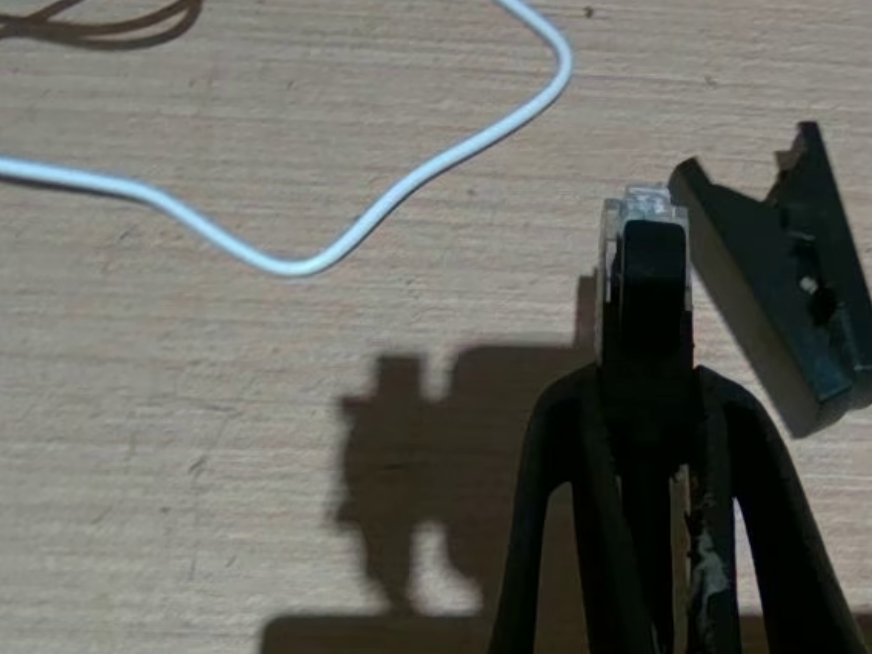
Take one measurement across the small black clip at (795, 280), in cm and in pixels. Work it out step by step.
Actual size ≈ 2.7 cm
Edges: (717, 305), (858, 261)
Size in pixels = √((858 − 717)² + (305 − 261)²) = 148 px
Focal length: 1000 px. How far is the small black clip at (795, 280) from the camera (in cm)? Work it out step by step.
Depth = focal length × actual size / size in pixels = 1000 × 2.7 / 148 = 18.2 cm
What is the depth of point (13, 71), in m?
0.209
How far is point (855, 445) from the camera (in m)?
0.196
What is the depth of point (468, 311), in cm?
19.6
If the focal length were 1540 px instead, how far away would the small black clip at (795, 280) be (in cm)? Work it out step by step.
Depth = focal length × actual size / size in pixels = 1540 × 2.7 / 148 = 28.1 cm
